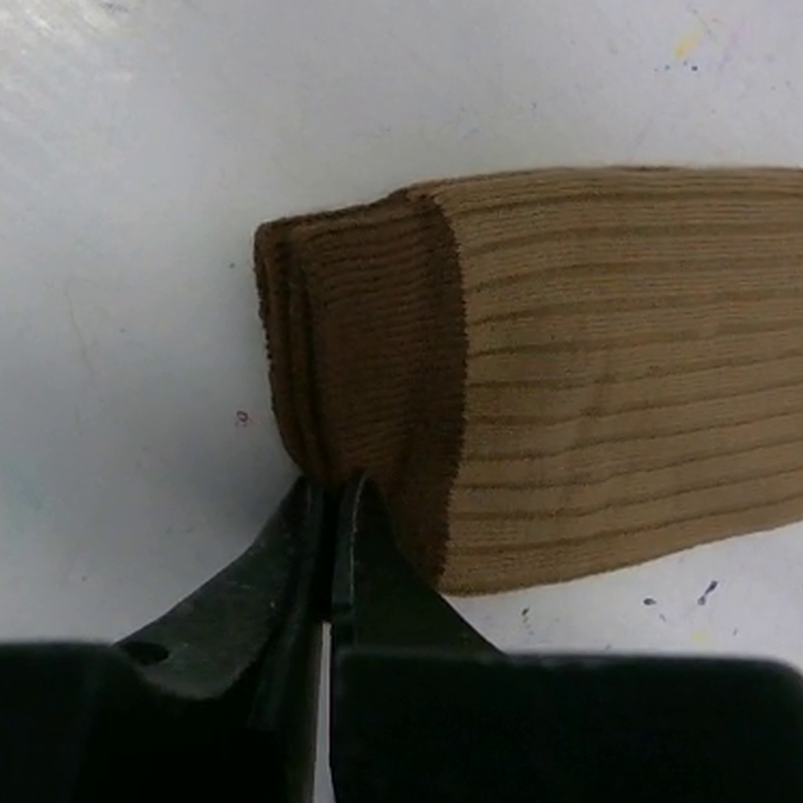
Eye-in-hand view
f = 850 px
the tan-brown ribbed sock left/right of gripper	right
